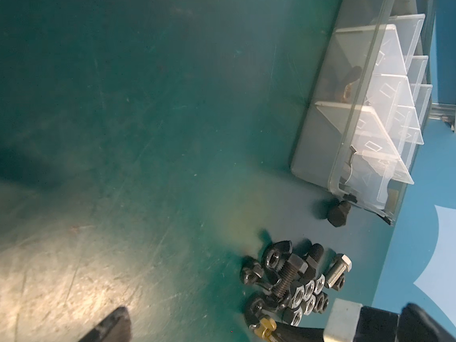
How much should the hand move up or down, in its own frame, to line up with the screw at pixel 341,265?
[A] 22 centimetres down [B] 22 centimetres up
[A]
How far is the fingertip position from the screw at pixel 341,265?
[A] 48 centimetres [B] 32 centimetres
[B]
